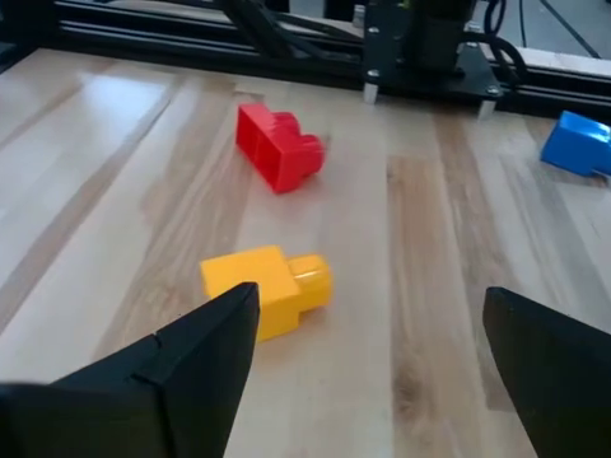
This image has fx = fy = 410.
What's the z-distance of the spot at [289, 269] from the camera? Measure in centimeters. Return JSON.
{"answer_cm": 19.1}
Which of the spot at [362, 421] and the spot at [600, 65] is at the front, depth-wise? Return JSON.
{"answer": "spot at [362, 421]"}
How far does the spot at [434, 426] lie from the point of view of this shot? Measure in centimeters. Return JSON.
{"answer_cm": 17.3}
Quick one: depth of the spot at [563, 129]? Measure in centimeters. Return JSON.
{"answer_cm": 30.4}
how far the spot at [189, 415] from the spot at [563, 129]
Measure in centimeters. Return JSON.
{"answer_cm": 33.6}
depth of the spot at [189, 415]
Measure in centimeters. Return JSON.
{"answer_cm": 7.0}
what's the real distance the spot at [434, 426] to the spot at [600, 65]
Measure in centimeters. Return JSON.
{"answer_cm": 48.9}
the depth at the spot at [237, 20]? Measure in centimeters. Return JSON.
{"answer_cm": 35.7}
